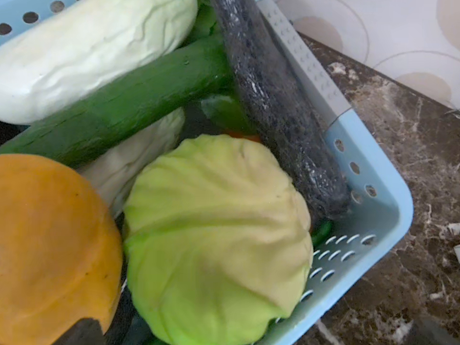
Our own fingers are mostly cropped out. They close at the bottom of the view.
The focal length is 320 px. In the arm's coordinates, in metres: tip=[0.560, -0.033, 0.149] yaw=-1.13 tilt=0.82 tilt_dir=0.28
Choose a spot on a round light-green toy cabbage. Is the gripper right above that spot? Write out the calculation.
Round light-green toy cabbage: pixel (219, 249)
Going straight down, the gripper lands at: (235, 325)
Error right in the picture ≈ -0.007 m
Error up in the picture ≈ 0.027 m
Picture right, in the arm's axes = (cos(yaw), sin(yaw)) = (cos(-1.13), sin(-1.13)) = (0.427, -0.904)
Picture up, in the arm's axes = (-sin(yaw), cos(yaw)) = (0.904, 0.427)
Move = error right × picture right + error up × picture up = -0.007 × (0.427, -0.904) + 0.027 × (0.904, 0.427) = (0.021, 0.018) m
Target = tip + move = (0.560, -0.033) + (0.021, 0.018) = (0.581, -0.015) m
Length of the move = √(0.021² + 0.018²) = 0.028 m
Lined up (within 0.02 m)? 0.028 ≥ 0.02, so no
